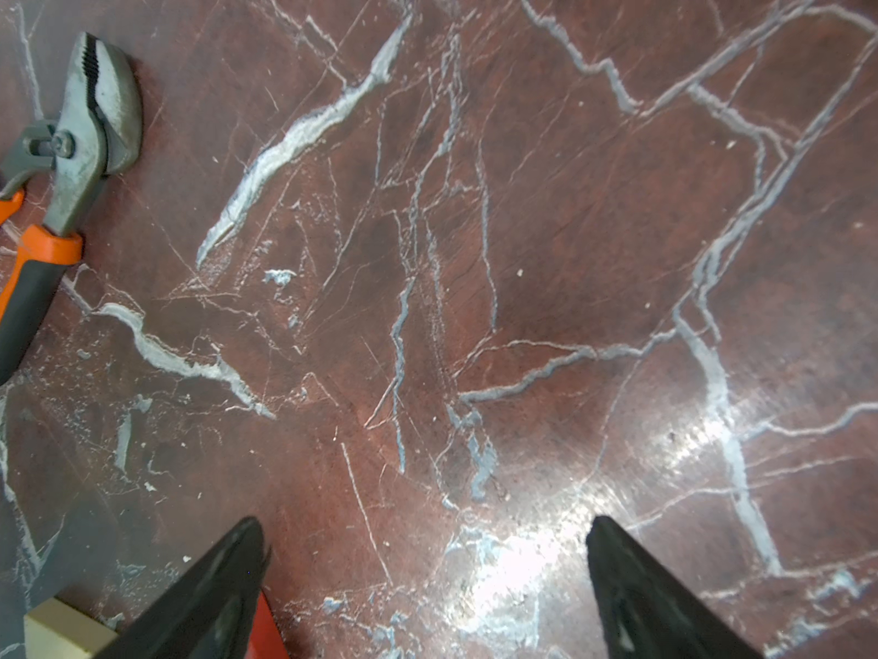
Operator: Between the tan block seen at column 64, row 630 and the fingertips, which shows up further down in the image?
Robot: In the image, the tan block seen at column 64, row 630 appears further down.
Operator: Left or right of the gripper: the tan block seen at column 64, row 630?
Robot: Hmm, left.
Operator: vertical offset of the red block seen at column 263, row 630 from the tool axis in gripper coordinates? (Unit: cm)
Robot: It's 11.4 cm down in the gripper's frame.
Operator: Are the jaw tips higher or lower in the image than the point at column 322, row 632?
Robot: The jaw tips are higher in the image.
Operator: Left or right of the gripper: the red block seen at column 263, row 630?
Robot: Hmm, left.
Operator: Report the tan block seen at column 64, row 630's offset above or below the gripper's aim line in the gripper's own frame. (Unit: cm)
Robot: Shift 15.9 cm down.
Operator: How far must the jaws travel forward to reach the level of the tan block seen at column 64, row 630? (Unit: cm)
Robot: Around 5.4 cm to go.
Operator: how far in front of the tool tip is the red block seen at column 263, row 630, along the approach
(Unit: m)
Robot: The red block seen at column 263, row 630: 0.034 m.
